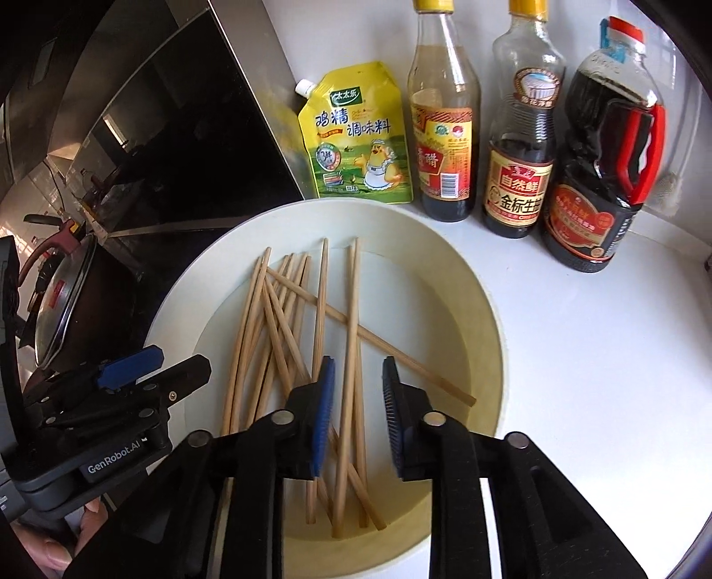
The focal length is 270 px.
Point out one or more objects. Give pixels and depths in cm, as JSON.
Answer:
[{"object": "yellow pouch", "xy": [356, 133], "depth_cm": 27.0}]

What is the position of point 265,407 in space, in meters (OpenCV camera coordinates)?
(-0.074, 0.084, 0.202)

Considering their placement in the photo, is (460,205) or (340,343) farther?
(460,205)

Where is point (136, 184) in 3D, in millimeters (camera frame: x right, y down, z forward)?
(-428, -230, 362)

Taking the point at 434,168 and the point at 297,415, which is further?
the point at 434,168

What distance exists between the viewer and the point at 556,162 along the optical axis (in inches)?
6.97

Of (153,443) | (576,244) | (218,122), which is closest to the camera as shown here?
(153,443)

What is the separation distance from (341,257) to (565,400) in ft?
0.804

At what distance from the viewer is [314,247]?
0.270m

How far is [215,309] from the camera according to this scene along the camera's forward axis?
0.269 metres

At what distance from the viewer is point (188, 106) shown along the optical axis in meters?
0.205

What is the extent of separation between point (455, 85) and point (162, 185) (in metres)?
0.456

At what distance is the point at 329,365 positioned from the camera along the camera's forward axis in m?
0.119

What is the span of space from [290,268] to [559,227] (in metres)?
0.274

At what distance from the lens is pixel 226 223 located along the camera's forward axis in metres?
0.389

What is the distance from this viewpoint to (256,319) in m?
0.239

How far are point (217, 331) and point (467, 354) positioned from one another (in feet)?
0.772

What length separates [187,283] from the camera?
23.4cm
